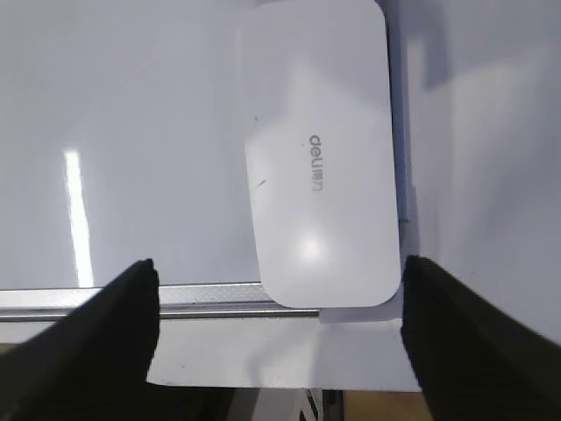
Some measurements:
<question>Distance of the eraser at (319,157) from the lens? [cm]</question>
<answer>From the lens, the eraser at (319,157) is about 17.8 centimetres away.</answer>
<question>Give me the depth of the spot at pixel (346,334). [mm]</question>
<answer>In camera coordinates, the spot at pixel (346,334) has a depth of 229 millimetres.</answer>
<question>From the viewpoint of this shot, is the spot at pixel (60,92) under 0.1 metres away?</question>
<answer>nope</answer>
